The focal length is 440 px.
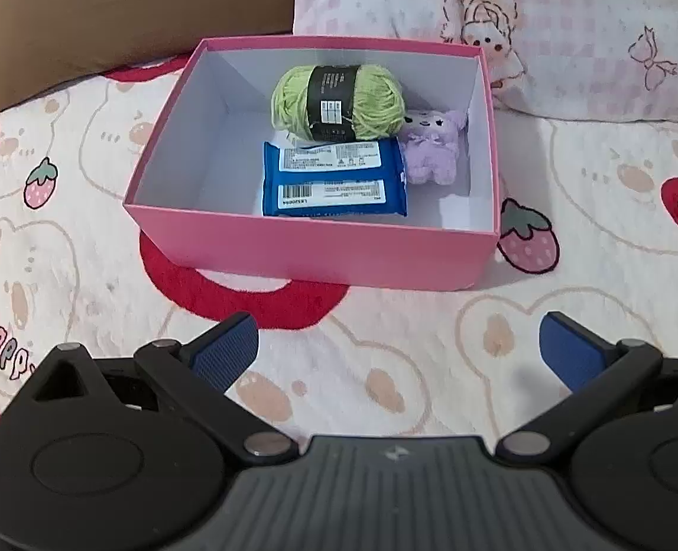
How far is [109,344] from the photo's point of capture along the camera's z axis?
37.3cm

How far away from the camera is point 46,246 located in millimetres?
432

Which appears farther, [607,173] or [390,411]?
[607,173]

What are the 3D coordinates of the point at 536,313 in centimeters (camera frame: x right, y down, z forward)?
(17.0, 3.6, 35.7)

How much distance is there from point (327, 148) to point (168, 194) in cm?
15.4

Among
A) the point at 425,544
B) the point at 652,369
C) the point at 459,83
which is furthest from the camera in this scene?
the point at 459,83

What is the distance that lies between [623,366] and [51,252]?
1.719 ft

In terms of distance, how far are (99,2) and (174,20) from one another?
12.4 cm

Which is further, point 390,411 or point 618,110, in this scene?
point 618,110

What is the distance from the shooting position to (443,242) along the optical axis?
29.7 cm

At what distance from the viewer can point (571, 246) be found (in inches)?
14.89

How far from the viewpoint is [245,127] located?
47.3 centimetres

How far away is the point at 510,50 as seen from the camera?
15.28 inches

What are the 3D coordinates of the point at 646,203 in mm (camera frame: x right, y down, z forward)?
(329, -68, 385)

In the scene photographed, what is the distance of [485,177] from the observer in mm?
329

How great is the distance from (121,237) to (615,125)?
57.7 centimetres

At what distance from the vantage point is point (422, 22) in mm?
389

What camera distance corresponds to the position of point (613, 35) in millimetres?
357

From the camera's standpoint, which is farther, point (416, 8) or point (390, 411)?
point (416, 8)

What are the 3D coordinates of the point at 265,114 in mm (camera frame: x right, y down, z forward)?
(-88, -182, 480)

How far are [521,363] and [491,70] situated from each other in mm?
302

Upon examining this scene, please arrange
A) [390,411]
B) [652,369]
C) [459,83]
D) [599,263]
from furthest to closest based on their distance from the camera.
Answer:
[459,83] > [599,263] > [390,411] > [652,369]

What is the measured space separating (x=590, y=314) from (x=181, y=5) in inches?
22.98
